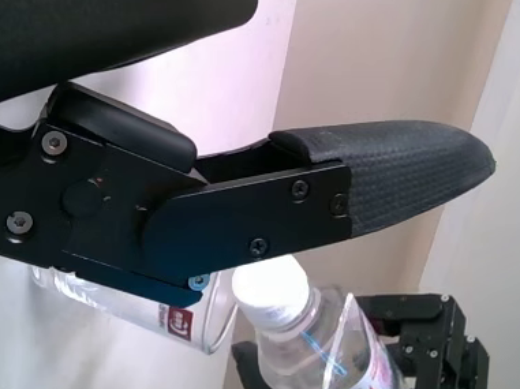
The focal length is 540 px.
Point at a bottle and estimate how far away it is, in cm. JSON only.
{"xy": [325, 363], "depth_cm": 23.4}
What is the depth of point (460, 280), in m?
0.759
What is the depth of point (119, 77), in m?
0.276
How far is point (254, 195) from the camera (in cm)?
9.6
